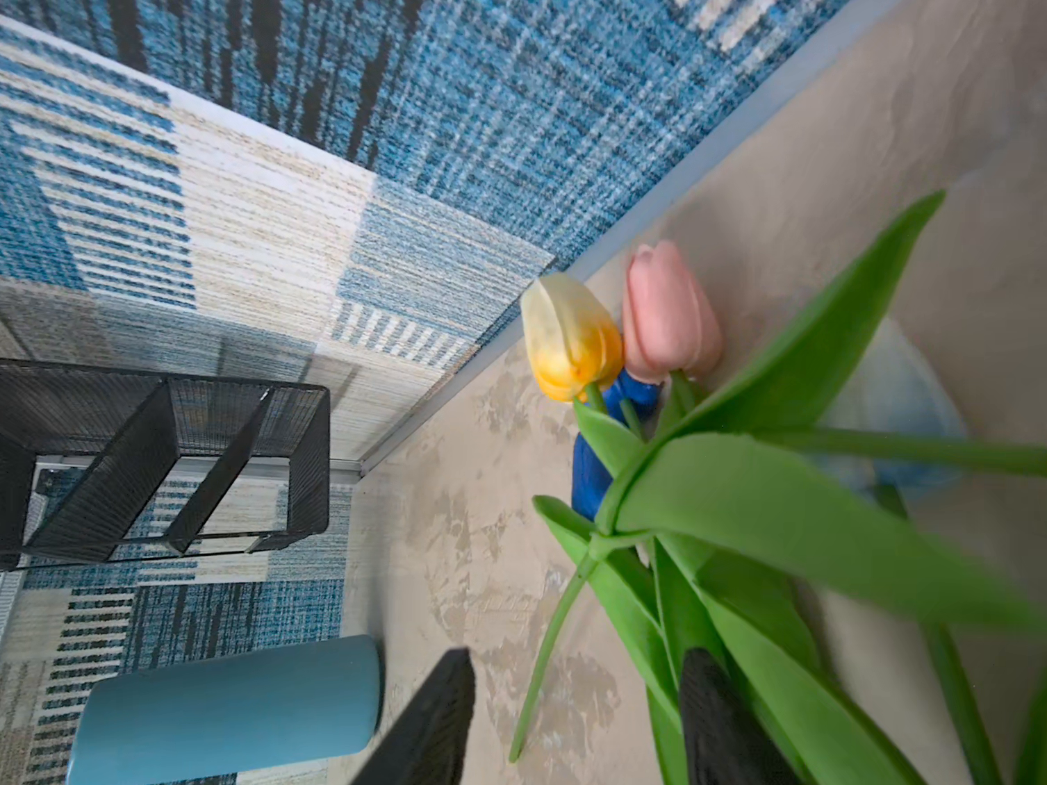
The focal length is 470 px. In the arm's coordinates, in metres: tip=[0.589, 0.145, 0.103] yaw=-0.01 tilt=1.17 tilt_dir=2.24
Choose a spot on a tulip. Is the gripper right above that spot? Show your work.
Tulip: at (576, 351)
Spot straight below the gripper: (791, 648)
Offset right in the image ≈ -0.024 m
Offset up in the image ≈ 0.083 m
Image right, in the arm's axes = (cos(yaw), sin(yaw)) = (cos(-0.01), sin(-0.01)) = (1.000, -0.010)
Image up, in the arm's axes = (-sin(yaw), cos(yaw)) = (0.010, 1.000)
Move = offset right × image right + offset up × image up = -0.024 × (1.000, -0.010) + 0.083 × (0.010, 1.000) = (-0.023, 0.083) m
Target = tip + move = (0.589, 0.145) + (-0.023, 0.083) = (0.566, 0.228) m
Distance to move = √((-0.023)² + 0.083²) = 0.086 m
Lined up (within 0.02 m)? 0.086 ≥ 0.02, so no
